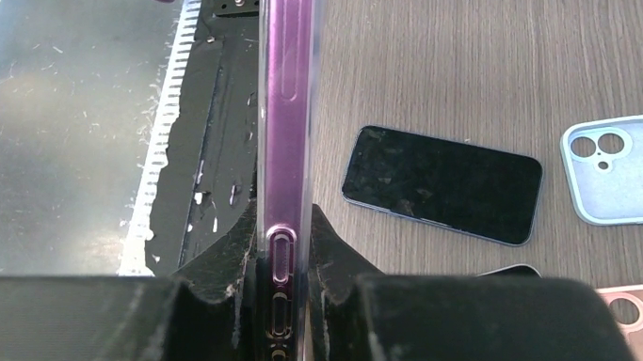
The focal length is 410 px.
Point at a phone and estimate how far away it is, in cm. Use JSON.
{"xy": [461, 186], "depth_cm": 31.8}
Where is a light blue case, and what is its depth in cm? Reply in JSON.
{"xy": [630, 183], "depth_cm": 28.6}
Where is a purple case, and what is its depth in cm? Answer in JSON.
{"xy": [289, 139], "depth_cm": 7.5}
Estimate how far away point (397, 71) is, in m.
0.371
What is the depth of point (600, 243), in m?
0.284
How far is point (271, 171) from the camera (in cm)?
7.8
